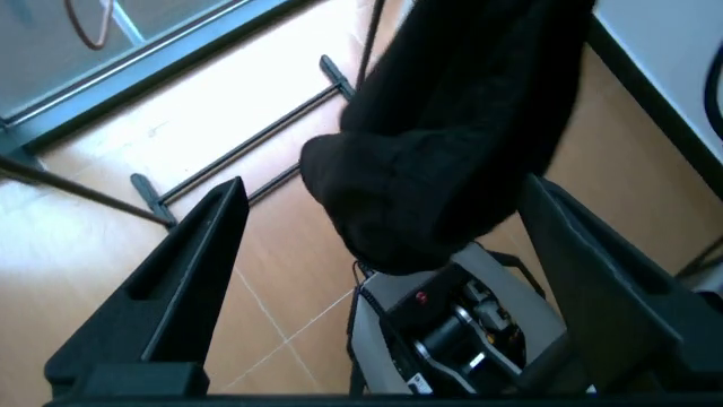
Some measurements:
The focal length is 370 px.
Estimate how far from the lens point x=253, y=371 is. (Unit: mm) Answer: roughly 1137 mm
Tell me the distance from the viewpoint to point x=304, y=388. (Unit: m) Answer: roughly 1.14 m
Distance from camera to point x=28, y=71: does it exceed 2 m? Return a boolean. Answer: false
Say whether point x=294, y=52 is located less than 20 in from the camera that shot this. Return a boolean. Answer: false
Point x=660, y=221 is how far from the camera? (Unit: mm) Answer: roughly 1422 mm
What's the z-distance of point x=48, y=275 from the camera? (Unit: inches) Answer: roughly 44 in
